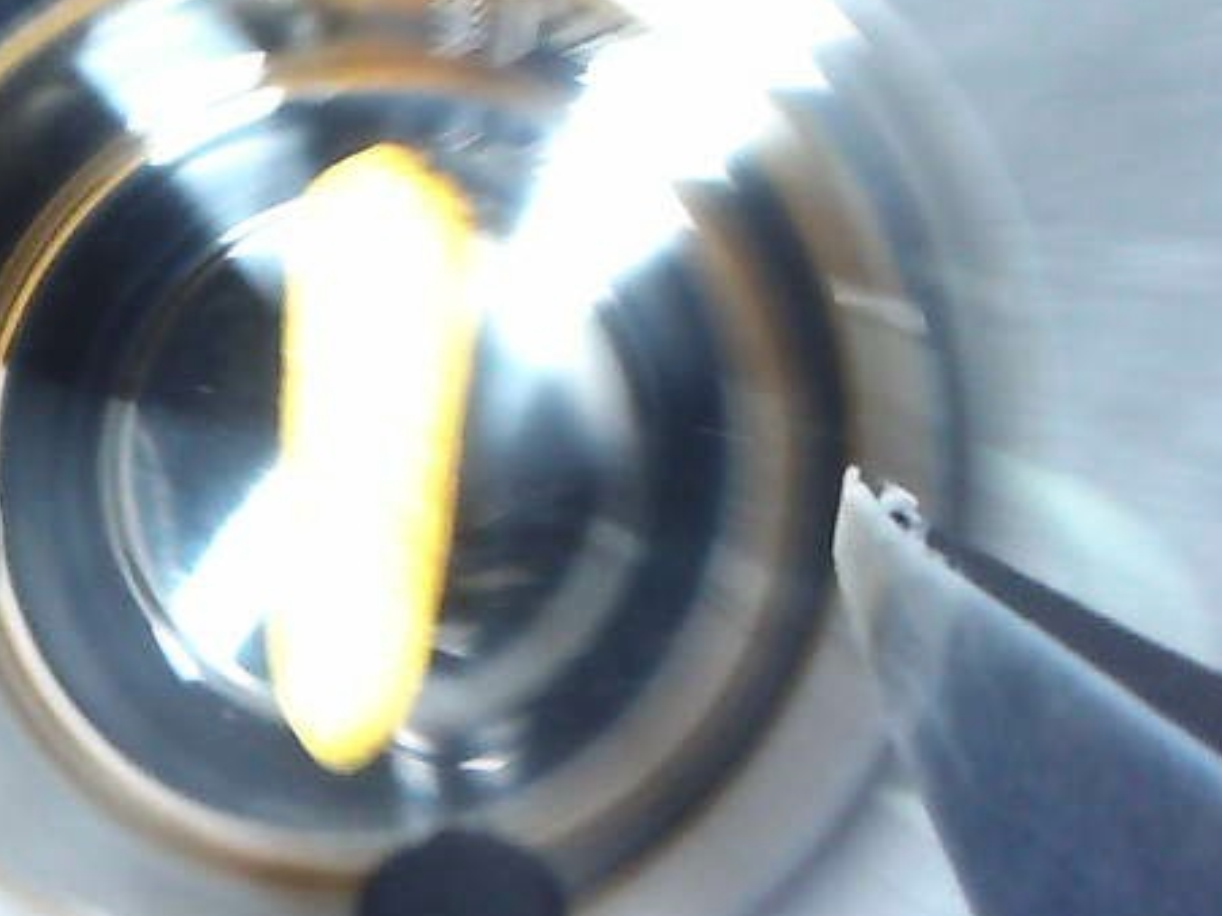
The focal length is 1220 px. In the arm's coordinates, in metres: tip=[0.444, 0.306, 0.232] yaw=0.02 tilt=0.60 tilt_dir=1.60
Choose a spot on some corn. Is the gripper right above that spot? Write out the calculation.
Corn: pixel (369, 448)
Where the gripper would land: (442, 541)
Error right in the picture ~ -0.015 m
Error up in the picture ~ 0.019 m
Picture right, in the arm's axes = (cos(yaw), sin(yaw)) = (cos(0.02), sin(0.02)) = (1.000, 0.020)
Picture up, in the arm's axes = (-sin(yaw), cos(yaw)) = (-0.020, 1.000)
Move = error right * picture right + error up * picture up = -0.015 * (1.000, 0.020) + 0.019 * (-0.020, 1.000) = (-0.015, 0.019) m
Goal = tip + move = (0.444, 0.306) + (-0.015, 0.019) = (0.429, 0.325) m
Distance to move = sqrt((-0.015)**2 + 0.019**2) = 0.024 m
Lined up (within 0.02 m)? 0.024 >= 0.02, so no
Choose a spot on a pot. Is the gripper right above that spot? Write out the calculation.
Pot: pixel (600, 353)
Where the gripper would land: (442, 541)
Error right in the picture ~ 0.040 m
Error up in the picture ~ 0.049 m
Picture right, in the arm's axes = (cos(yaw), sin(yaw)) = (cos(0.02), sin(0.02)) = (1.000, 0.020)
Picture up, in the arm's axes = (-sin(yaw), cos(yaw)) = (-0.020, 1.000)
Move = error right * picture right + error up * picture up = 0.040 * (1.000, 0.020) + 0.049 * (-0.020, 1.000) = (0.039, 0.050) m
Goal = tip + move = (0.444, 0.306) + (0.039, 0.050) = (0.483, 0.356) m
Distance to move = sqrt(0.039**2 + 0.050**2) = 0.063 m
Lined up (within 0.02 m)? 0.063 >= 0.02, so no
